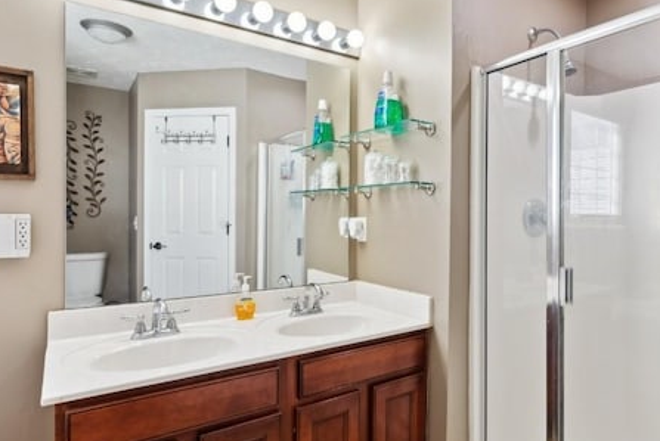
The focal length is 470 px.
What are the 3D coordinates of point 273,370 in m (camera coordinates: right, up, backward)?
(-0.18, -0.50, -1.61)

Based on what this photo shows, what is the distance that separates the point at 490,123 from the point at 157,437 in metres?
1.65

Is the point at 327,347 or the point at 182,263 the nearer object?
the point at 327,347

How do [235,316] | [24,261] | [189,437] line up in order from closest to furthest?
1. [189,437]
2. [24,261]
3. [235,316]

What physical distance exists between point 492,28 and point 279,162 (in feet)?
3.81

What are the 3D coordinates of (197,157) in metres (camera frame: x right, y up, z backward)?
(-0.56, 0.28, -2.11)

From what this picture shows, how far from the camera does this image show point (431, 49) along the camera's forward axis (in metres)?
2.00

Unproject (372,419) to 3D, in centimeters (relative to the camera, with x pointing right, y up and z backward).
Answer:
(17, -77, -182)

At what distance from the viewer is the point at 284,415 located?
5.36ft

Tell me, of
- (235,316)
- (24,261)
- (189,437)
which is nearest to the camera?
(189,437)

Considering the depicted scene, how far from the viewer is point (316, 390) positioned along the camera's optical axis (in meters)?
1.69

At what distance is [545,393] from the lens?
68.9 inches

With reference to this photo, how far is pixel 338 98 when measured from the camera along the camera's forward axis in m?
2.44

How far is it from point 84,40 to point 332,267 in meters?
1.42

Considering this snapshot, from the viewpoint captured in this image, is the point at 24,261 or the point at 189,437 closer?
the point at 189,437

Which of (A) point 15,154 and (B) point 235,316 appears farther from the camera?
(B) point 235,316

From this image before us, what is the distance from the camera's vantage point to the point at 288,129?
2320 mm

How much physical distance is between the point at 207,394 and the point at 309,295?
0.81 m

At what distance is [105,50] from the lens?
1.91m

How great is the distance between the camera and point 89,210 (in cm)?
189

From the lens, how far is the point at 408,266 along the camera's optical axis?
212cm

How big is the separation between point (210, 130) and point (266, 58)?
0.44 meters

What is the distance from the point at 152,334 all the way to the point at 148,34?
119 centimetres
